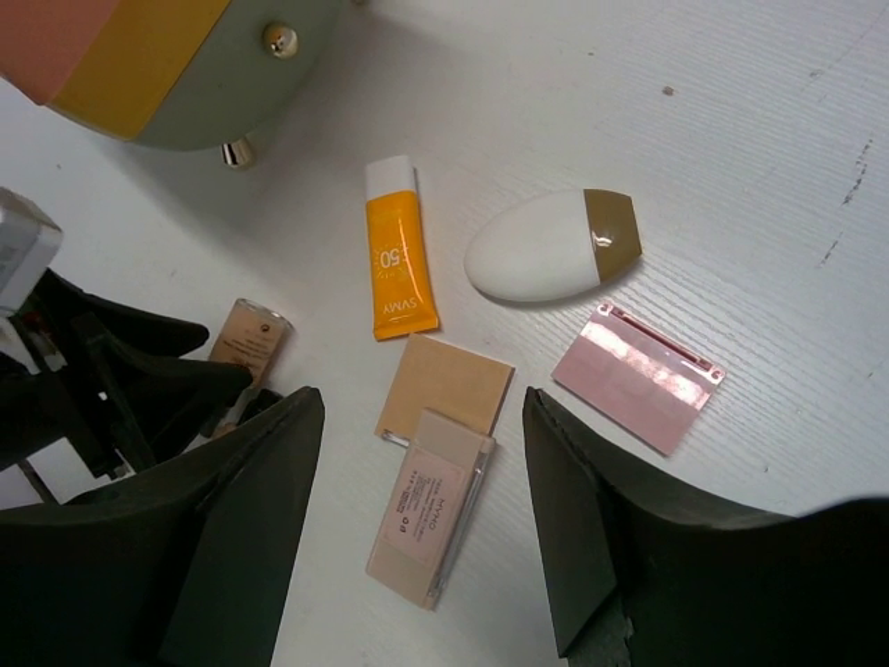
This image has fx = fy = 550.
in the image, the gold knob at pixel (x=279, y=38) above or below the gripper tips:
above
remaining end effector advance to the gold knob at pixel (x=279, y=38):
0.292 m
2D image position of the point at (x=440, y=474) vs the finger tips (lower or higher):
lower
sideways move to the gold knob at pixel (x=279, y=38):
0.103 m to the left
